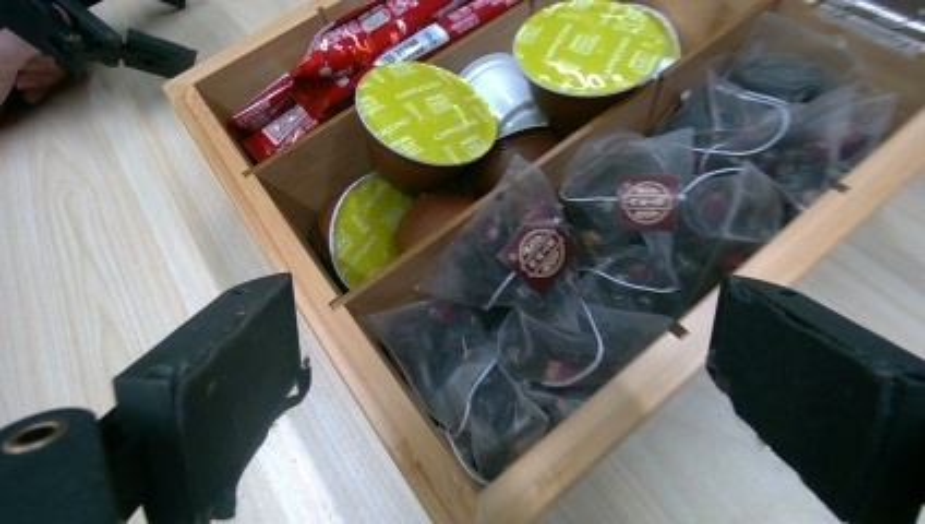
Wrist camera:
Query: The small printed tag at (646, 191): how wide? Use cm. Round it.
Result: 2 cm
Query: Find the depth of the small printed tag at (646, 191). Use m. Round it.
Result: 0.17 m
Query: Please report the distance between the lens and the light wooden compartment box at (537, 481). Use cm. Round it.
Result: 11 cm
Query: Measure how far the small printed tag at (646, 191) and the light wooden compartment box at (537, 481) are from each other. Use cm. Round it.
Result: 10 cm
